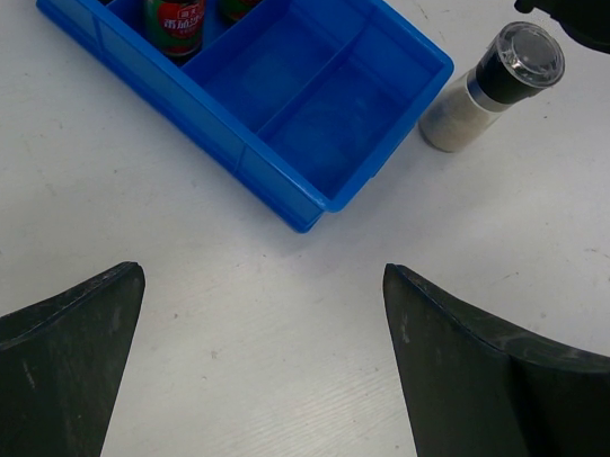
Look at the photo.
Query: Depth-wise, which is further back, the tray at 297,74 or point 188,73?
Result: The tray at 297,74.
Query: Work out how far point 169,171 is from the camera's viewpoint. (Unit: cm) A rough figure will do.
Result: 39 centimetres.
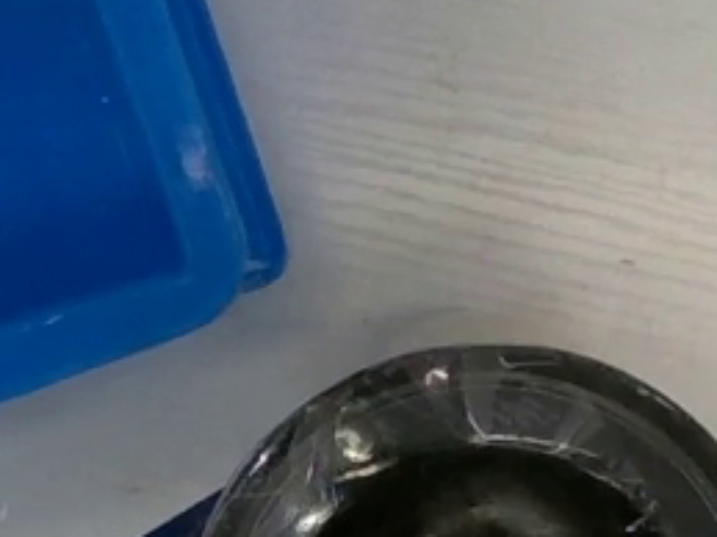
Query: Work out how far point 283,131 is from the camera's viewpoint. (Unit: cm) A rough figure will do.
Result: 27 centimetres.
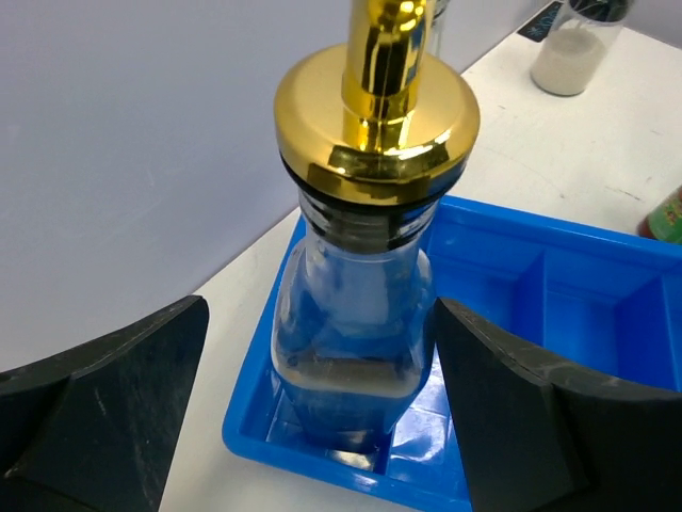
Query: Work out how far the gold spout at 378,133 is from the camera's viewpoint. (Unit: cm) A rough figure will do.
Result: 7 centimetres.
